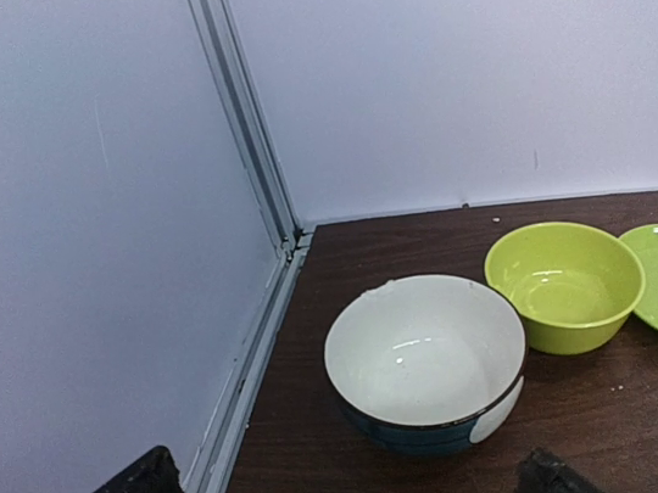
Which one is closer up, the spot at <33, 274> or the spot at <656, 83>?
spot at <33, 274>

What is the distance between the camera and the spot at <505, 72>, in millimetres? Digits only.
379

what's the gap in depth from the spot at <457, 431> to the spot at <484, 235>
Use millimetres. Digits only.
221

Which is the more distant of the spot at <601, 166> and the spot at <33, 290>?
spot at <601, 166>

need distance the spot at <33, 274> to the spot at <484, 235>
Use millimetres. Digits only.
379

